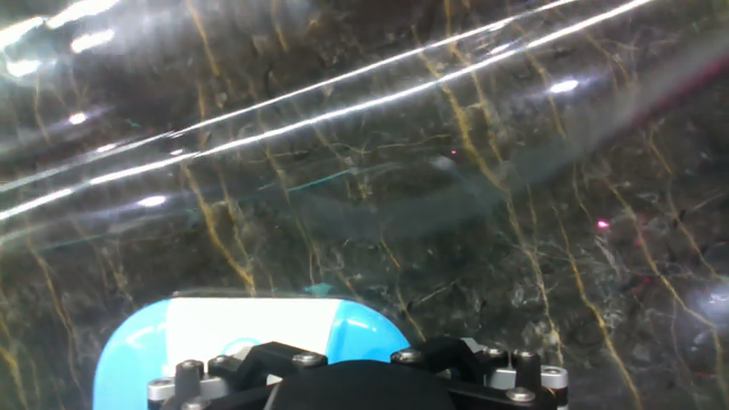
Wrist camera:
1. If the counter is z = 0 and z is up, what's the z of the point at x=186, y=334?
2 centimeters
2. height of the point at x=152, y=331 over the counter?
2 centimeters
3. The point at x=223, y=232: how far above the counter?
0 centimeters
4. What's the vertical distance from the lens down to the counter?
27 centimeters
